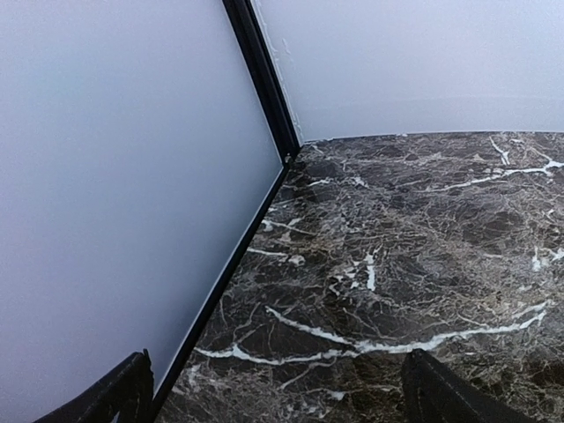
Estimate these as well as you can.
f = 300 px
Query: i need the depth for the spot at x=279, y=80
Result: About 45.2 centimeters.
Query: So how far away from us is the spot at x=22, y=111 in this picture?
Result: The spot at x=22, y=111 sits about 15.3 centimeters away.
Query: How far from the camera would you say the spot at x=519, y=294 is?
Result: The spot at x=519, y=294 sits about 17.2 centimeters away.
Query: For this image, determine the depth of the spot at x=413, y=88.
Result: Around 37.7 centimeters.
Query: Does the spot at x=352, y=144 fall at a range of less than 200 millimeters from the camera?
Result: no
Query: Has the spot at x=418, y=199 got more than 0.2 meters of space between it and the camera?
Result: yes
